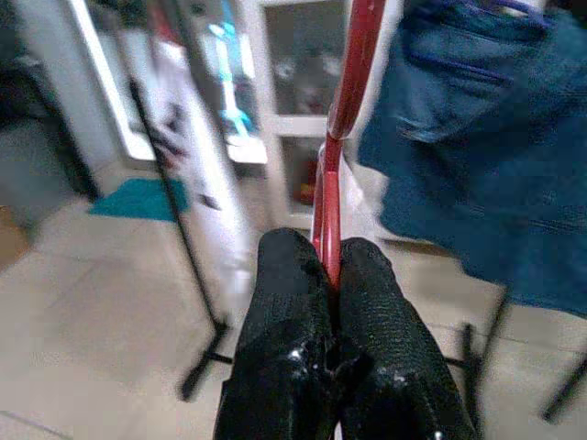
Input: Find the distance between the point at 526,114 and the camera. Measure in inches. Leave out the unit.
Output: 16
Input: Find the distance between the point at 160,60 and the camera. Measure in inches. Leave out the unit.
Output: 25
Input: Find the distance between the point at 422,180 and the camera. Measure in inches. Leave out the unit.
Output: 23
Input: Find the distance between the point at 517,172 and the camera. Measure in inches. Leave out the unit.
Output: 18
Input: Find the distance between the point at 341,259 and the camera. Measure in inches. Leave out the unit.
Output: 3
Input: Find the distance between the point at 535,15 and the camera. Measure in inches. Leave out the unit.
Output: 16
